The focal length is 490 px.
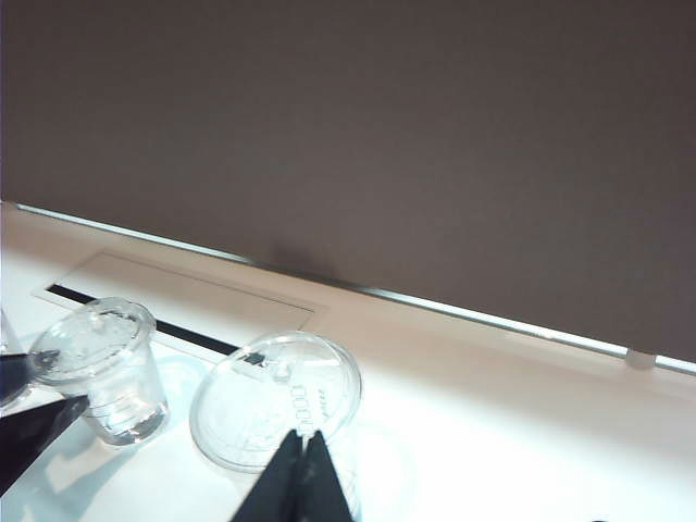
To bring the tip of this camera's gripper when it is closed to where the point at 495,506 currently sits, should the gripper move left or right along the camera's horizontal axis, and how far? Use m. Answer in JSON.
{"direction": "right", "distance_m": 0.110}

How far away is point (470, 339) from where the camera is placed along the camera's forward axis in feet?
1.636

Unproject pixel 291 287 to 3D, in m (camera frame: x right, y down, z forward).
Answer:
(-0.077, 0.035, 0.609)

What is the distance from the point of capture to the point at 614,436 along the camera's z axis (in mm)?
390

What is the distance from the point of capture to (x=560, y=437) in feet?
1.299

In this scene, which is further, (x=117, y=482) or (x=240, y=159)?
(x=240, y=159)

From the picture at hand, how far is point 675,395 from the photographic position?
415mm

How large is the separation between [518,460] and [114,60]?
1.812 ft

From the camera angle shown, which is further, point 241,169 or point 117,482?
point 241,169

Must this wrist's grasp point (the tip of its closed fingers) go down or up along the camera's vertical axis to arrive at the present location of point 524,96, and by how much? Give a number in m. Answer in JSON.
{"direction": "up", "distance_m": 0.153}

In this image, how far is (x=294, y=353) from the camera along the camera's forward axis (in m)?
0.296

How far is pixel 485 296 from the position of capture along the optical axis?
0.481 metres

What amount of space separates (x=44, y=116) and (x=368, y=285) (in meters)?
0.497

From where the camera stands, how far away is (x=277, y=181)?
52.3 centimetres

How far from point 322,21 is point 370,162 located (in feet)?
0.402

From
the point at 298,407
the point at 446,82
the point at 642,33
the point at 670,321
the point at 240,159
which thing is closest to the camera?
the point at 298,407

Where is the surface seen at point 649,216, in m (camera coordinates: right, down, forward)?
(0.214, -0.031, 0.360)

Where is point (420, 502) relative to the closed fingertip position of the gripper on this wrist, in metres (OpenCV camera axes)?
(0.057, 0.142, 0.269)

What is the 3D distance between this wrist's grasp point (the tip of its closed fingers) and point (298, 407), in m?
0.179

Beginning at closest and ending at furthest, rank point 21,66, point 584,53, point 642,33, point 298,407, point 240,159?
point 298,407 → point 642,33 → point 584,53 → point 240,159 → point 21,66

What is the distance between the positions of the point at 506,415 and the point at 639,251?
6.66 inches

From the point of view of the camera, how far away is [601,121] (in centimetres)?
33.7

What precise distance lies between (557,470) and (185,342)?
387mm

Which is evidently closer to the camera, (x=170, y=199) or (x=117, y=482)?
(x=117, y=482)

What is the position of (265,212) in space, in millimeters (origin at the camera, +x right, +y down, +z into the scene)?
(-101, -54, 565)

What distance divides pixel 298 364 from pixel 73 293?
50.0cm

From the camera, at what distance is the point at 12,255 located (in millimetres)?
768
